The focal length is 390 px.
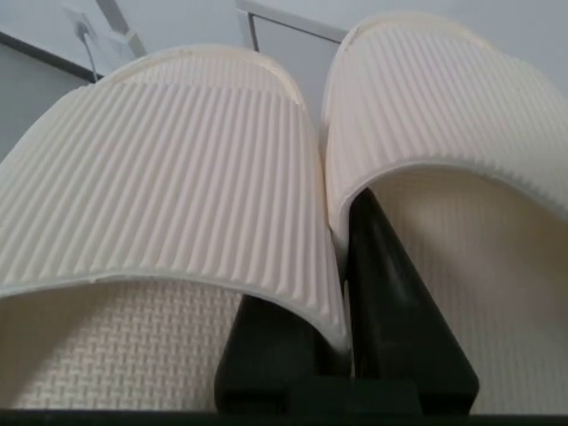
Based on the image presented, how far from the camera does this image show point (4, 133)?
1405mm

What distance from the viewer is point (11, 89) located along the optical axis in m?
1.456

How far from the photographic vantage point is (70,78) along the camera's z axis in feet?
4.176

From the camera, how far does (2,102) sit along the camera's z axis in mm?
1448
